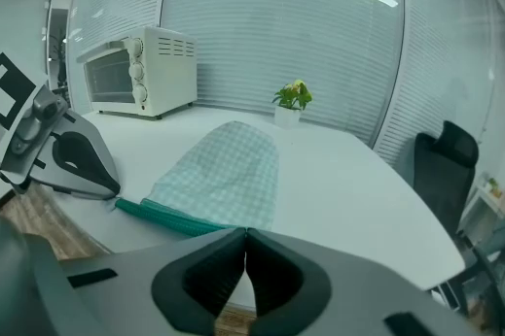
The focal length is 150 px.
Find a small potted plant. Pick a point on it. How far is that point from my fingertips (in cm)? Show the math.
Where the fingertips would meet: at (236, 229), depth ≈ 10.7 cm
Small potted plant: at (291, 98), depth ≈ 40.9 cm
Ahead = object depth − fingertip depth = 40.9 − 10.7 = 30.2 cm
Right of the fingertips ≈ 14.4 cm
Down from the fingertips ≈ -23.9 cm
Total distance = √(ahead² + right² + down²) = √(30.2² + 14.4² + (-23.9)²) = 41.1 cm
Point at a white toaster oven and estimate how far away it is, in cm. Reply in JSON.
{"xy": [137, 70], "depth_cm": 29.6}
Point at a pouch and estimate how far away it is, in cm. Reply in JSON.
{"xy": [225, 168], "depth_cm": 20.7}
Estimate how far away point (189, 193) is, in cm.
16.0
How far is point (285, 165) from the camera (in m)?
0.27
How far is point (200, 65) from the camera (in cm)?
53.5
